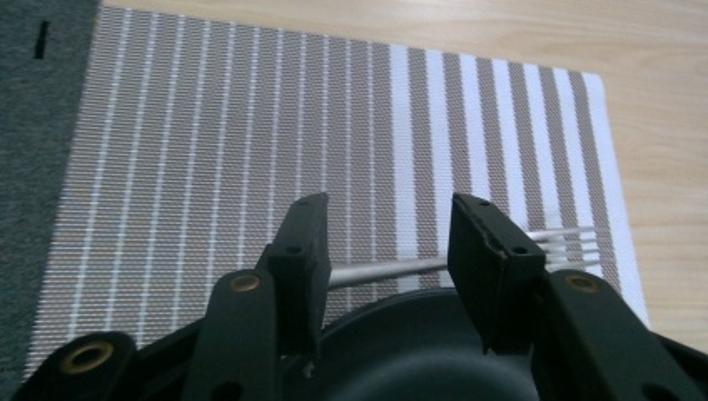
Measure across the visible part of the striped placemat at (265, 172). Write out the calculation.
Actual size ~ 30.7 cm
Edge pixels: (64, 189), (611, 143)
Size in pixels = sqrt((611 - 64)**2 + (189 - 143)**2) = 549 px
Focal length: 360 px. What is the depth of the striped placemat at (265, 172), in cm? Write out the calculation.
Depth = focal length * actual size / size in pixels = 360 * 30.7 / 549 = 20.1 cm
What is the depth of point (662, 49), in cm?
26.9
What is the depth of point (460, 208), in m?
0.096
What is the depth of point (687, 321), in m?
0.214
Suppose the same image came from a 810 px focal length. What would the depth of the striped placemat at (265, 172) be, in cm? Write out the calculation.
Depth = focal length * actual size / size in pixels = 810 * 30.7 / 549 = 45.3 cm
